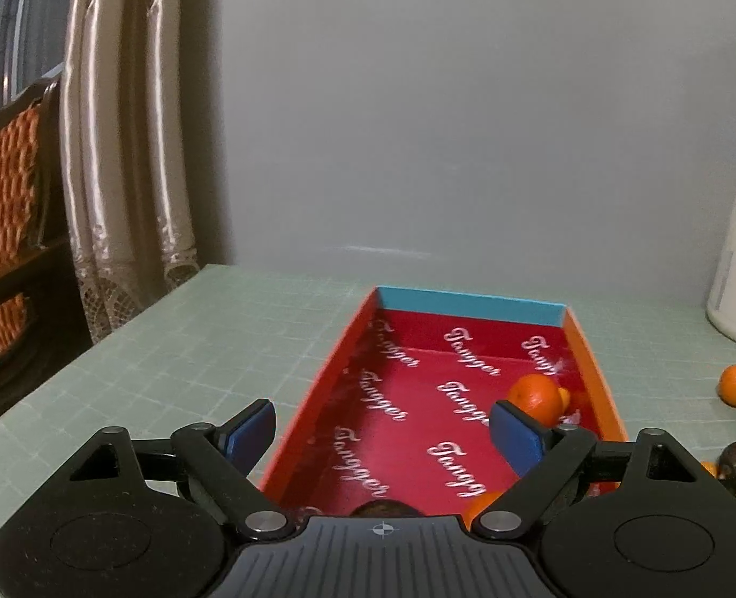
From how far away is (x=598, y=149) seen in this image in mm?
410

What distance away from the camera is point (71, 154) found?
1.423ft

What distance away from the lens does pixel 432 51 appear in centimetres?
42.4

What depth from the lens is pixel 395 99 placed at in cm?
46.2

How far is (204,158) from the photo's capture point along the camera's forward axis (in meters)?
0.57

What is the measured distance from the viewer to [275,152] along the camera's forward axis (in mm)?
535

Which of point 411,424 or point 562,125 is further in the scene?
point 562,125

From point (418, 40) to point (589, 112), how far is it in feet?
0.76

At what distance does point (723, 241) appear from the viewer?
0.39 meters

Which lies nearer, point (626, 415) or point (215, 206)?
point (626, 415)

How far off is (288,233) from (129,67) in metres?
0.37

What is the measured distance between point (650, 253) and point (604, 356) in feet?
0.72

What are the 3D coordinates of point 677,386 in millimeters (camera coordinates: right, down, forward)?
(278, 77, 272)

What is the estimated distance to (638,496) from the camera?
0.06 metres

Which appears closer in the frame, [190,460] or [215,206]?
[190,460]

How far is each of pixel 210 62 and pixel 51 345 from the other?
0.54 metres

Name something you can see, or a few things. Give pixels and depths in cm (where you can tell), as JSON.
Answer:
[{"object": "orange", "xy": [537, 395], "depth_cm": 23.3}, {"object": "red-lined box", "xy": [331, 368], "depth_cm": 23.0}, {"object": "dark fruit", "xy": [384, 508]}]

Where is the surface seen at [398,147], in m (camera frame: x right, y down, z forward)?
(0.038, -0.196, 0.486)
